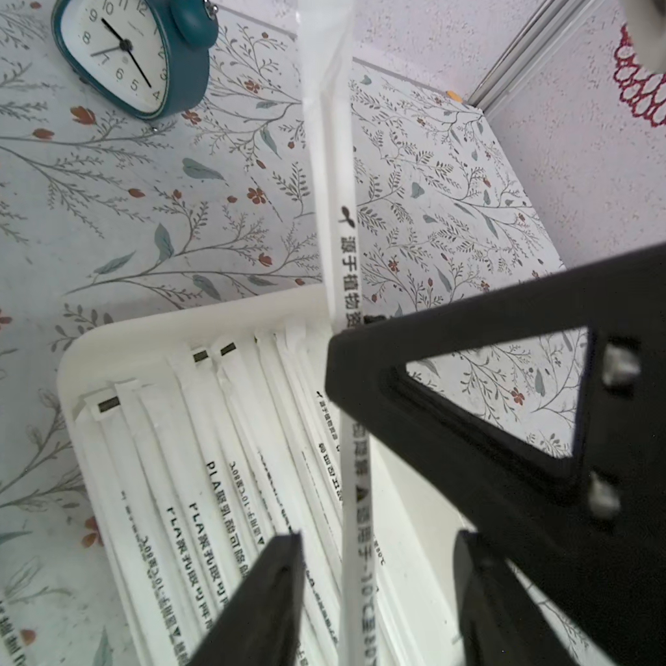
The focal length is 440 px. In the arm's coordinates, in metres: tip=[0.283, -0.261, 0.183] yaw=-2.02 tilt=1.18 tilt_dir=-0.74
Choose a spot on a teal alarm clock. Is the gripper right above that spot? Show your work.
Teal alarm clock: pixel (132, 25)
Going straight down, the gripper lands at: (390, 555)
Error right in the picture ≈ -0.124 m
Error up in the picture ≈ 0.296 m
Picture right, in the arm's axes = (cos(yaw), sin(yaw)) = (cos(-2.02), sin(-2.02)) = (-0.434, -0.901)
Picture up, in the arm's axes = (-sin(yaw), cos(yaw)) = (0.901, -0.434)
Move = error right × picture right + error up × picture up = -0.124 × (-0.434, -0.901) + 0.296 × (0.901, -0.434) = (0.321, -0.017) m
New position = tip + move = (0.283, -0.261) + (0.321, -0.017) = (0.604, -0.278) m
Distance to move = √(0.321² + (-0.017)²) = 0.321 m
Lined up (within 0.02 m)? 0.321 ≥ 0.02, so no
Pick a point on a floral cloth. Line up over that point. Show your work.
Floral cloth: pixel (11, 217)
Going straight down, the gripper lands at: (390, 555)
Error right in the picture ≈ -0.135 m
Error up in the picture ≈ 0.165 m
Picture right, in the arm's axes = (cos(yaw), sin(yaw)) = (cos(-2.02), sin(-2.02)) = (-0.434, -0.901)
Picture up, in the arm's axes = (-sin(yaw), cos(yaw)) = (0.901, -0.434)
Move = error right × picture right + error up × picture up = -0.135 × (-0.434, -0.901) + 0.165 × (0.901, -0.434) = (0.207, 0.050) m
New position = tip + move = (0.283, -0.261) + (0.207, 0.050) = (0.490, -0.211) m
Distance to move = √(0.207² + 0.050²) = 0.213 m
Lined up to begin with (within 0.02 m)? 0.213 ≥ 0.02, so no
